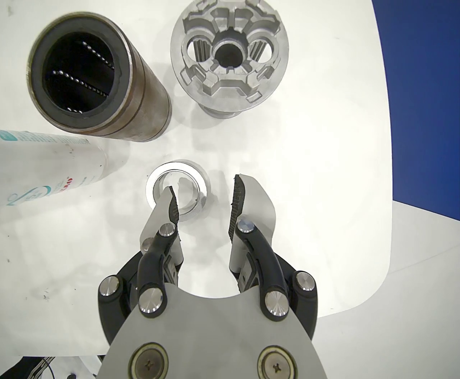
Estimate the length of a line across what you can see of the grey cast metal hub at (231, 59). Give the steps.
Actual span: about 5.8 cm
Edge pixels: (171, 59), (287, 59)
Span in the image = 287 - 171 = 116 px
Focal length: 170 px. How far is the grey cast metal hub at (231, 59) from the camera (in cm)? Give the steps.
Distance from the camera = focal length * actual span / span in the image = 170 * 5.8 / 116 = 8.5 cm
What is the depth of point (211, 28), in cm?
8.0
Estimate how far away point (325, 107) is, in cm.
14.1
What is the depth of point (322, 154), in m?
0.15
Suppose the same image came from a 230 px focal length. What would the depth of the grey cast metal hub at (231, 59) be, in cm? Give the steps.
Distance from the camera = focal length * actual span / span in the image = 230 * 5.8 / 116 = 11.5 cm
